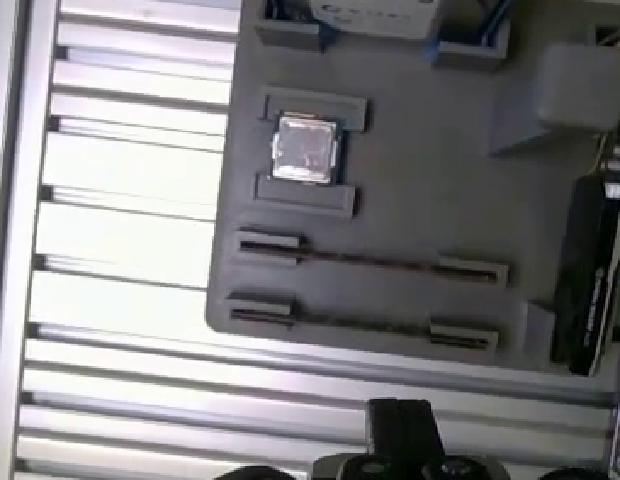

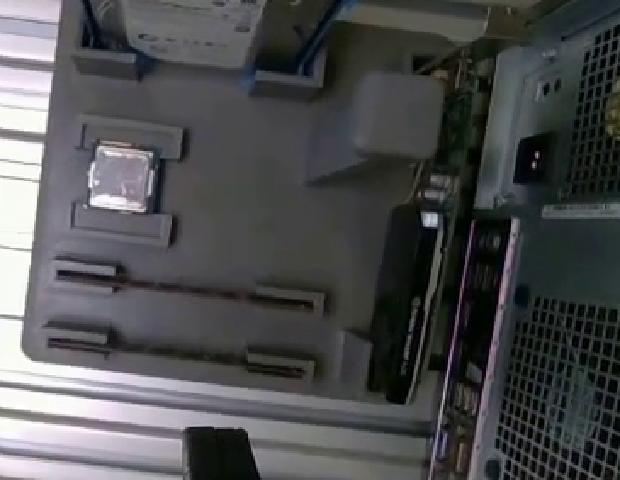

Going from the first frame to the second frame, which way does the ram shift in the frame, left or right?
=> left
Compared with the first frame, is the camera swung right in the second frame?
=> yes
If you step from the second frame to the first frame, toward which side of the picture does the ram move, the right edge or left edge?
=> right edge
